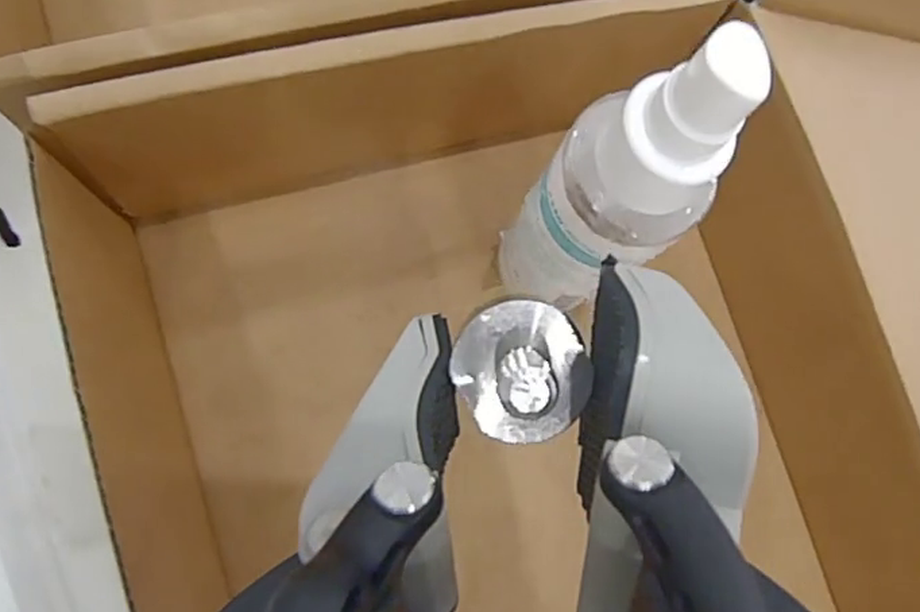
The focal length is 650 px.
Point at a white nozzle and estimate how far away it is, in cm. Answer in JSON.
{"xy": [706, 97], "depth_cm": 11.9}
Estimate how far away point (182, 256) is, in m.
0.218
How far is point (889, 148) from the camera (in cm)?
23.9
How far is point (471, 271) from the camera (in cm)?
24.1
